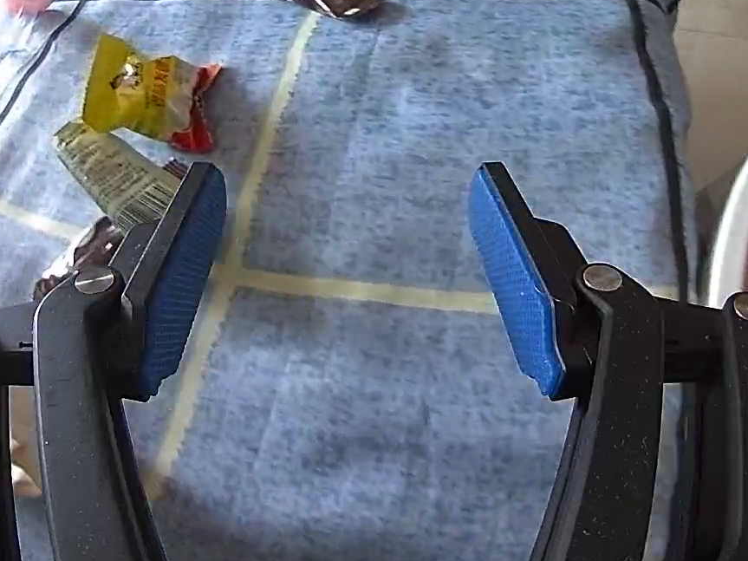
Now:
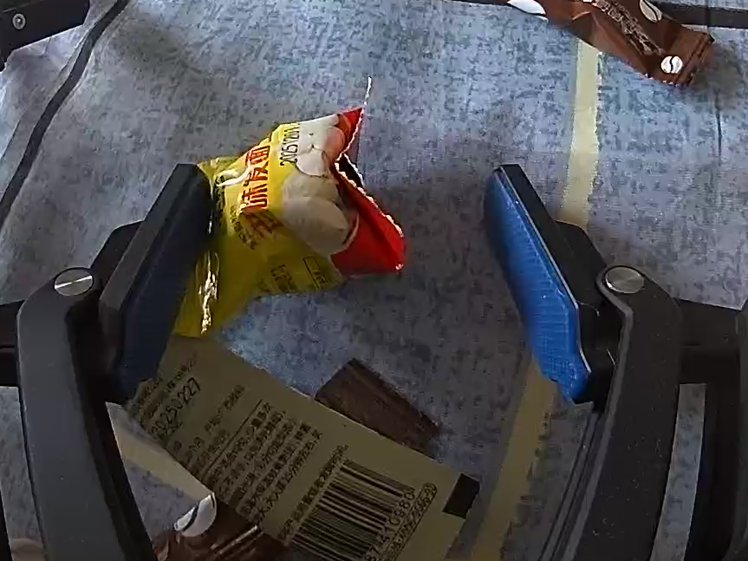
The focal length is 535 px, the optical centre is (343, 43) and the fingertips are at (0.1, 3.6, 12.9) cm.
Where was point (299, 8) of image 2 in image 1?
[168, 10]
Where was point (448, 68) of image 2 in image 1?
[237, 29]
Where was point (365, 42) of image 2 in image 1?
[197, 21]
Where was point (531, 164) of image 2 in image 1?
[269, 62]
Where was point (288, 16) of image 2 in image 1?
[162, 14]
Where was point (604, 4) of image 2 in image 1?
out of view
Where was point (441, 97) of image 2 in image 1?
[230, 41]
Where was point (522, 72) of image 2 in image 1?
[274, 27]
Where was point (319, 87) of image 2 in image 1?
[172, 44]
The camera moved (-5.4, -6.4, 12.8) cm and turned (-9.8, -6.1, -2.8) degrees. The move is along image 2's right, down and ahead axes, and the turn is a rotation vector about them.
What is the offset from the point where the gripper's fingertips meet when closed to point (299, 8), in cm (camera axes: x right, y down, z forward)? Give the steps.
Same point in image 1: (168, 10)
Lens distortion: small
With the camera's turn undone = (168, 10) rotated by (9.8, 6.1, 2.8) degrees = (230, -89)
Disparity in y = -89 - 8 = -97 px
Pixels from centre = -89 - 43 = -132 px
Depth = (focal length · move down - pixels from centre · move ahead) / disparity = (535 · (-6.4) - (-132) · 12.8) / (-97) = (-3424 - (-1689.6)) / (-97) = -1734.4 / (-97) = 17.9 cm
Right of the camera = (x - centre x) · depth / focal length = (299 - 343) · 17.9 / 535 = -1.5 cm
Down from the camera = (y - centre y) · depth / focal length = (8 - 43) · 17.9 / 535 = -1.2 cm
Offset = (right, down, depth) - fingertips = (-1.5, -1.2, 17.9) - (0.1, 3.6, 12.9) = (-1.6, -4.8, 5.0) cm
Between the fingers? no
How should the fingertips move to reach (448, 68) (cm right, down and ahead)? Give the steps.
Same point in image 1: (237, 29)
Lens distortion: small
With the camera's turn undone = (237, 29) rotated by (9.8, 6.1, 2.8) degrees = (297, -67)
Disparity in x = 297 - 448 = -151 px
Pixels from centre = 297 - 343 = -46 px
Depth = (focal length · move right - pixels from centre · move ahead) / disparity = (535 · (-5.4) - (-46) · 12.8) / (-151) = (-2889 - (-588.8)) / (-151) = -2300.2 / (-151) = 15.2 cm
Right of the camera = (x - centre x) · depth / focal length = (448 - 343) · 15.2 / 535 = 3.0 cm
Down from the camera = (y - centre y) · depth / focal length = (68 - 43) · 15.2 / 535 = 0.7 cm
Offset = (right, down, depth) - fingertips = (3.0, 0.7, 15.2) - (0.1, 3.6, 12.9) = (2.9, -2.9, 2.3) cm
Between the fingers? no
